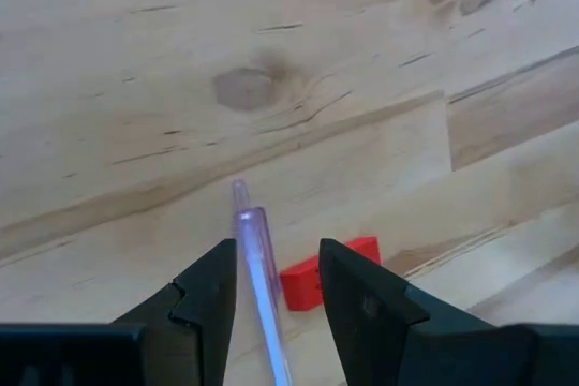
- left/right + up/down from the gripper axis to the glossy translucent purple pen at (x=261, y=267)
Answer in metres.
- Go 0.007 metres to the left and 0.022 metres down.
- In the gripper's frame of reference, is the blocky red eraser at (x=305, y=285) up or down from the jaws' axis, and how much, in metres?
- The up/down offset of the blocky red eraser at (x=305, y=285) from the tool axis, in the gripper's frame, is 0.035 metres down.
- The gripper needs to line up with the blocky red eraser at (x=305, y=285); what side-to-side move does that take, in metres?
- Close to 0.013 metres to the right.
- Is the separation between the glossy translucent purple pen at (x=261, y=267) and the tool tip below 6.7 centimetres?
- yes
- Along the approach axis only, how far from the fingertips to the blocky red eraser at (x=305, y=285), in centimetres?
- Approx. 3.5 centimetres.
